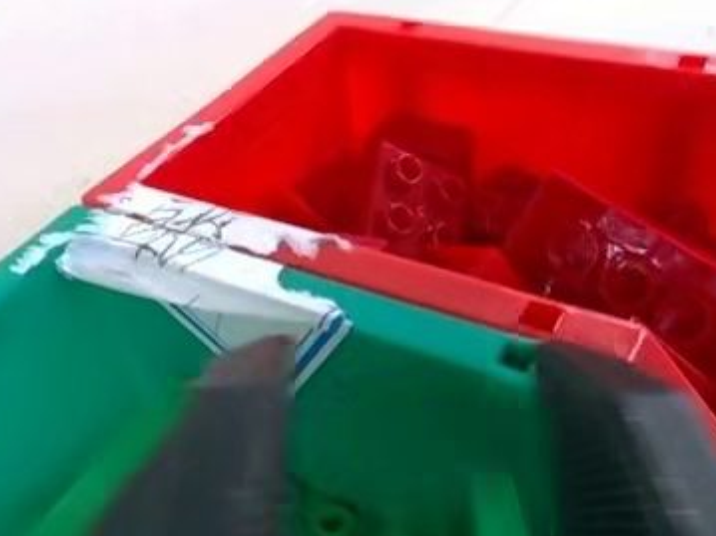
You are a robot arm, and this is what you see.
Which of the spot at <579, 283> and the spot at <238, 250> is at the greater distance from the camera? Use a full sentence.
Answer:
Comparing the spot at <579, 283> with the spot at <238, 250>, the object at greater depth is the spot at <579, 283>.
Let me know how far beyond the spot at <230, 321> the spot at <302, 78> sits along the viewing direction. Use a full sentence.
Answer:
The front-to-back separation from the spot at <230, 321> back to the spot at <302, 78> is 3.2 inches.
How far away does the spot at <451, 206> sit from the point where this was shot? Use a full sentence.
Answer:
Seen from the camera, the spot at <451, 206> lies at a depth of 9.7 inches.
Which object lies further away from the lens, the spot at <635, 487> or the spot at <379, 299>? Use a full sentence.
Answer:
For the spot at <635, 487> versus the spot at <379, 299>, the deeper object is the spot at <379, 299>.
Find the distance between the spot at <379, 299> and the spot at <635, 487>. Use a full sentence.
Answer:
The spot at <379, 299> and the spot at <635, 487> are 3.5 inches apart.
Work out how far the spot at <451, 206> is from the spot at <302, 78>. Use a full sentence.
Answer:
A straight line from the spot at <451, 206> to the spot at <302, 78> would be 2.4 inches long.
